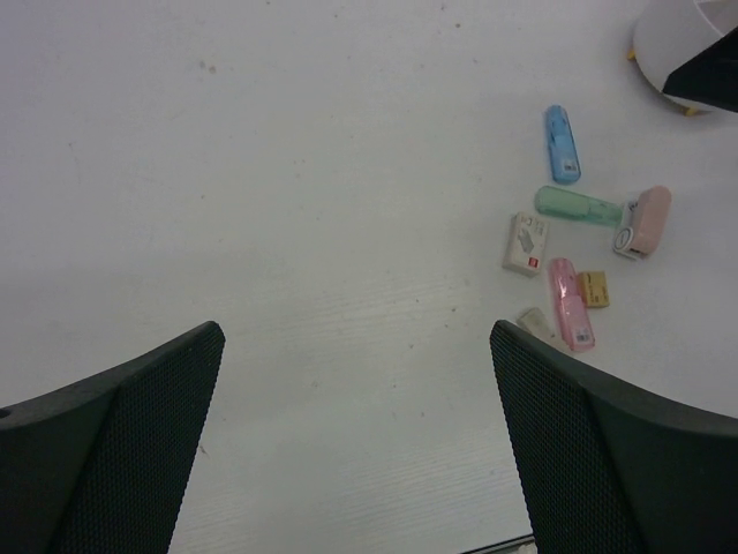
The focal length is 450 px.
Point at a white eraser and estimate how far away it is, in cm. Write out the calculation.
Location: (528, 230)
Edges: (520, 273), (533, 216)
Span in the image = √((533 - 520)² + (273 - 216)²) = 58 px
Real span ≈ 5.4 cm
Distance = focal length × real span / span in the image = 450 × 5.4 / 58 = 41.9 cm
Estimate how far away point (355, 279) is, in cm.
38.9
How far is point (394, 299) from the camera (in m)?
0.39
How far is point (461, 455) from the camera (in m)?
0.36
